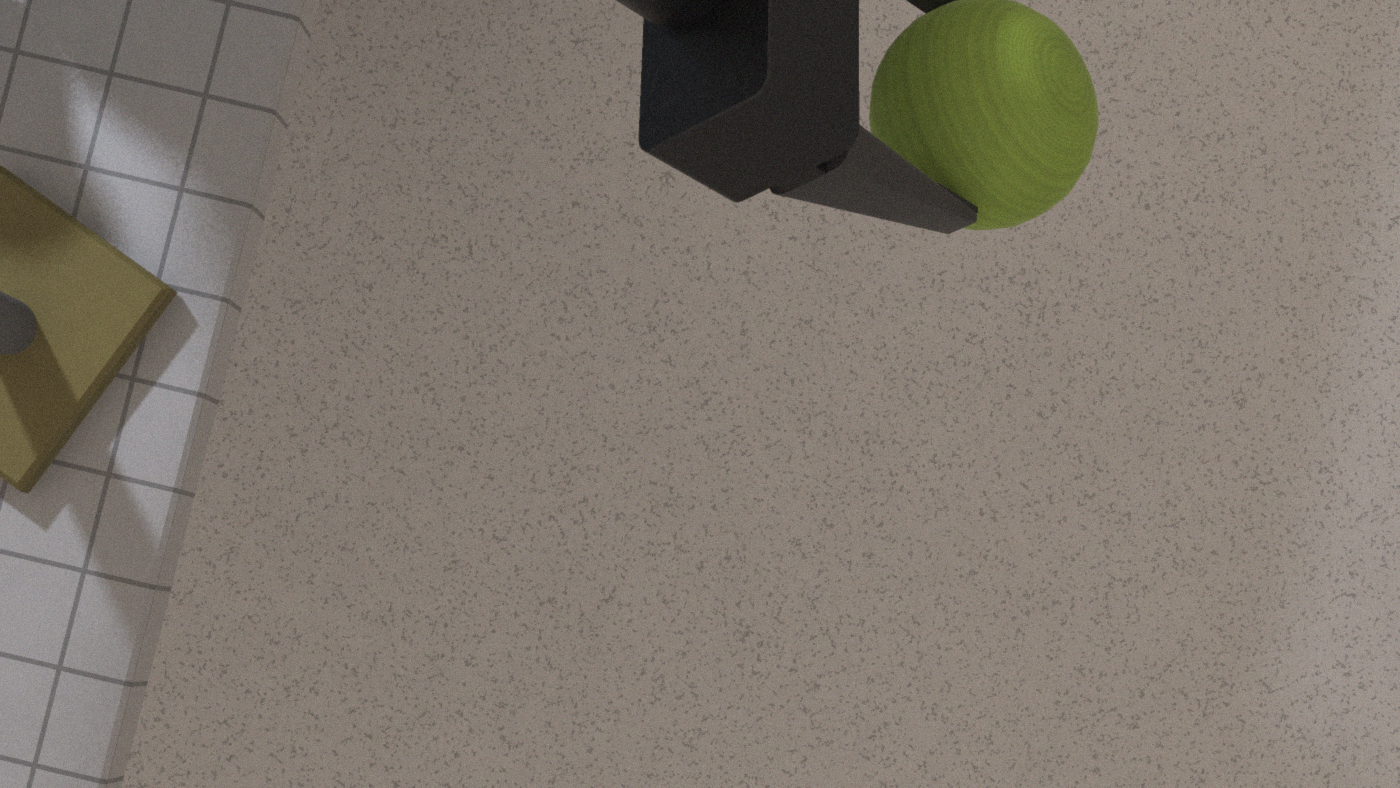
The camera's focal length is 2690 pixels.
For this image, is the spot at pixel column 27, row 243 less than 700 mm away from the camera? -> No.
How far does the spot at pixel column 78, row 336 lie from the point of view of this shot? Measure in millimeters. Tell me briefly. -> Maybe 873 mm.
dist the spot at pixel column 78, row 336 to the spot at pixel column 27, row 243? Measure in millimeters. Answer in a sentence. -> They're about 35 mm apart.
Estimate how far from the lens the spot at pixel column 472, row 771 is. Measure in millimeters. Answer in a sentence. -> Its depth is about 1606 mm.
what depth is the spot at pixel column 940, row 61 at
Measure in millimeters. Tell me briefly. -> About 768 mm from the camera.
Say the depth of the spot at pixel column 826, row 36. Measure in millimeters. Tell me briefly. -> Maybe 714 mm.
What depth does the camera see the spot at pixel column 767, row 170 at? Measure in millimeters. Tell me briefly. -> Estimated at 721 mm.
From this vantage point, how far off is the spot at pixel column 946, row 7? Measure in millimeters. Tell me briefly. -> Maybe 785 mm.
